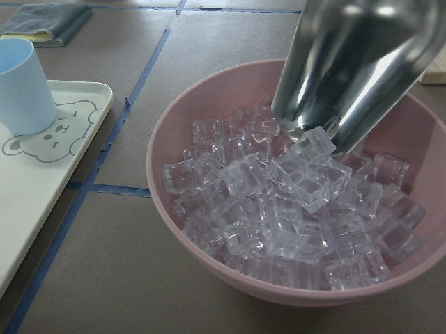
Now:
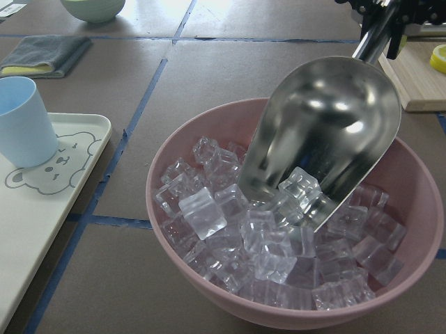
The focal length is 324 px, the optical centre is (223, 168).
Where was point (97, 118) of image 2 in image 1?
[98, 86]
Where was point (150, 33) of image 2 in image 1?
[153, 3]
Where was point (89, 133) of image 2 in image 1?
[90, 101]
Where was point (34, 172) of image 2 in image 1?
[32, 140]
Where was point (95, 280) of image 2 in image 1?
[96, 248]
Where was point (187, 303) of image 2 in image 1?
[193, 272]
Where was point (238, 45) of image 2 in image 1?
[245, 16]
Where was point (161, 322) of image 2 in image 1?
[165, 291]
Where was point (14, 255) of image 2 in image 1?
[11, 222]
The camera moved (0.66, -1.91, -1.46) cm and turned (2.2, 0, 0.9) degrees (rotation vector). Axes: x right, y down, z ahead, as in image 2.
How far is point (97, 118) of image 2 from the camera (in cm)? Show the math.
In image 1: (98, 86)
Lens distortion: small
With the camera's turn undone = (98, 86) rotated by (-2.2, 0, -0.9) degrees = (98, 101)
Disparity in y = 101 − 118 = -17 px
Pixels from centre = 101 − 168 = -67 px
Depth = (focal length × move down − pixels from centre × move ahead) / disparity = (324 × (-1.91) − (-67) × (-1.46)) / (-17) = (-618.84 − 97.82) / (-17) = -716.66 / (-17) = 42.2 cm
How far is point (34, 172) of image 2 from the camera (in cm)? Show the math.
In image 1: (32, 140)
Lens distortion: small
With the camera's turn undone = (32, 140) rotated by (-2.2, 0, -0.9) degrees = (32, 155)
Disparity in y = 155 − 172 = -17 px
Pixels from centre = 155 − 168 = -13 px
Depth = (focal length × move down − pixels from centre × move ahead) / disparity = (324 × (-1.91) − (-13) × (-1.46)) / (-17) = (-618.84 − 18.98) / (-17) = -637.82 / (-17) = 37.5 cm
